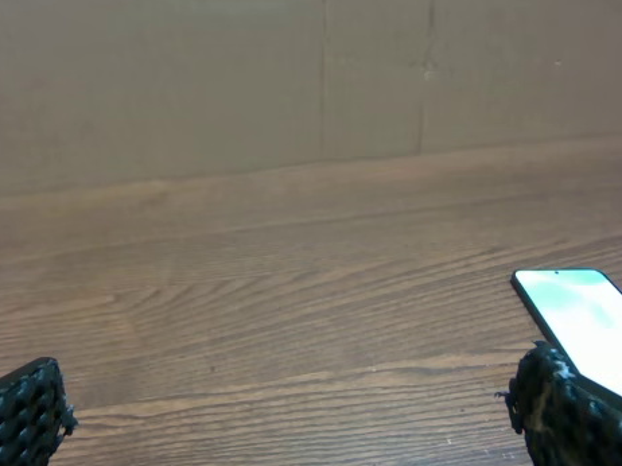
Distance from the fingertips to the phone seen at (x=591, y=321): 32.7 centimetres.
